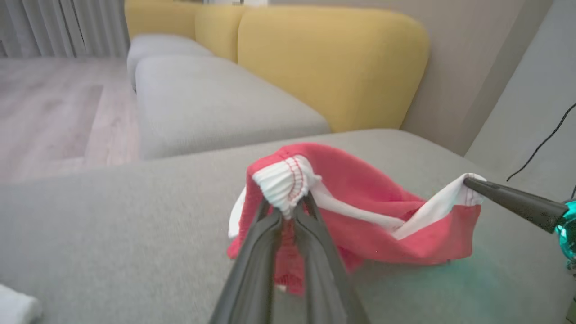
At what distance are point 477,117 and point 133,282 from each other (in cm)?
107.0

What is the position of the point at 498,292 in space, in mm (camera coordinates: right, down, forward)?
(256, 148, 253)

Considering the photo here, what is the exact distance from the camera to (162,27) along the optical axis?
2231mm

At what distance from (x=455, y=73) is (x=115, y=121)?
1677mm

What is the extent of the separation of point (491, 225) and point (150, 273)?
480 millimetres

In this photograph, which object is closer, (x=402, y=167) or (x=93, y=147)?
(x=402, y=167)

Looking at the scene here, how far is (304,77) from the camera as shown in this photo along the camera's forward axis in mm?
905

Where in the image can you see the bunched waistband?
(283,185)

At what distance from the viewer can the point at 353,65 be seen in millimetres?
698

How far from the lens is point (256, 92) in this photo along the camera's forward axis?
2.661 ft

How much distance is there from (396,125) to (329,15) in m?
0.48

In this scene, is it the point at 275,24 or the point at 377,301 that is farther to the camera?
the point at 275,24

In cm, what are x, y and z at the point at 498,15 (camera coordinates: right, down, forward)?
(60.3, -44.6, 58.5)

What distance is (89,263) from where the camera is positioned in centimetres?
20.4

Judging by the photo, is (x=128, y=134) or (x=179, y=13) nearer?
(x=128, y=134)

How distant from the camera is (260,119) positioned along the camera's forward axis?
0.64 m

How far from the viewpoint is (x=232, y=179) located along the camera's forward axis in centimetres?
34.0

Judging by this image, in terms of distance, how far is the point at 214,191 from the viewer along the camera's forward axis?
311mm
